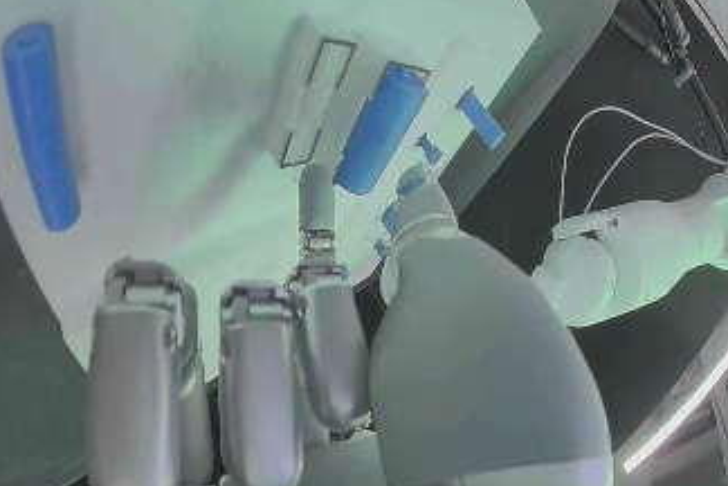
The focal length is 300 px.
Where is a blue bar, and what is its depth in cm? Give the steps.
Pixel: (383, 127)
Edges: (361, 116), (400, 138)
Size in the image = sqrt((400 - 361)^2 + (138 - 116)^2) = 45 px
Real size ≈ 2.1 cm
Distance from the camera = focal length * real size / size in the image = 300 * 2.1 / 45 = 14.0 cm
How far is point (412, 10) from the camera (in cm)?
13.2
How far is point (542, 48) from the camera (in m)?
0.300
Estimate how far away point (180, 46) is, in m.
0.074
